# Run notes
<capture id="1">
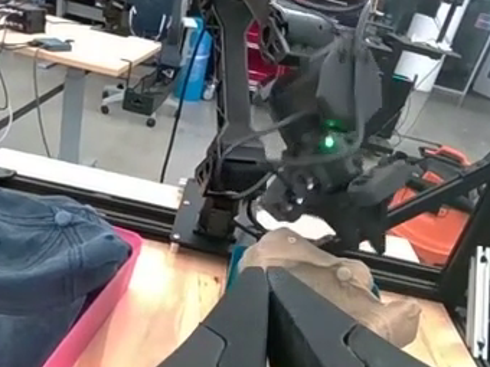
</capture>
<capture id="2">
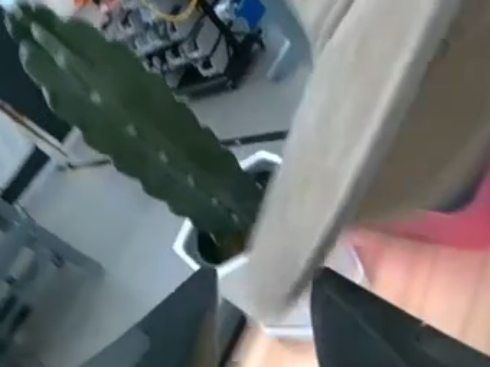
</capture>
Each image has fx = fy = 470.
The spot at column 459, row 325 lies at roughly 0.4 m from the camera.
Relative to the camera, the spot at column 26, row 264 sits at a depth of 3.0 m.
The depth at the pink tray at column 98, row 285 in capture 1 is 0.4 m.
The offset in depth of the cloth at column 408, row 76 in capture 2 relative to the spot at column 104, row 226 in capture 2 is -3.2 m.
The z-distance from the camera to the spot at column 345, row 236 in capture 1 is 0.5 m.
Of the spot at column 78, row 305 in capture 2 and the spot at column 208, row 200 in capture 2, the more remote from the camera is the spot at column 78, row 305 in capture 2.
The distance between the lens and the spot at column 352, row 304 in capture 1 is 0.5 m.
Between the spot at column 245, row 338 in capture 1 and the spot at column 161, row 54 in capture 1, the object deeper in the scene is the spot at column 161, row 54 in capture 1.
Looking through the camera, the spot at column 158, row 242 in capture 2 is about 2.6 m away.
